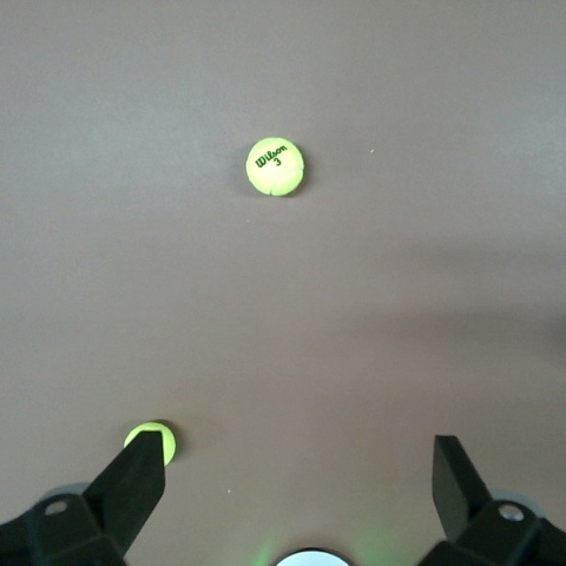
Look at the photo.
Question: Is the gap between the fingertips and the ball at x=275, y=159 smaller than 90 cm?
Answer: yep

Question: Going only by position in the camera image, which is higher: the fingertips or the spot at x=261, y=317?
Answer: the spot at x=261, y=317

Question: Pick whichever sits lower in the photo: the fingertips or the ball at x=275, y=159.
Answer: the fingertips

